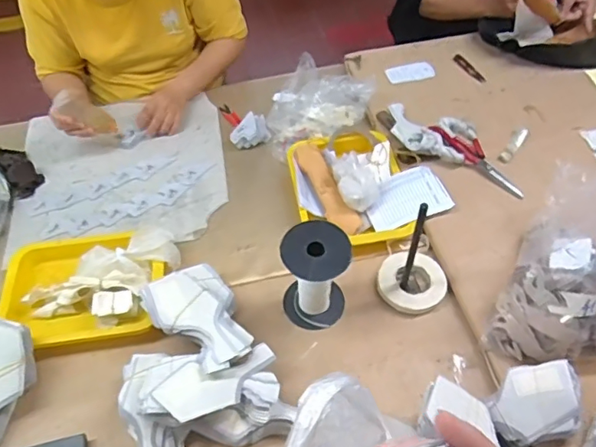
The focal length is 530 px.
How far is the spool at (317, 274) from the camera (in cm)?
79.5
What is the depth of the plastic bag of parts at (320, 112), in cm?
107.6
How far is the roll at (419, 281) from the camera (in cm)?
86.9
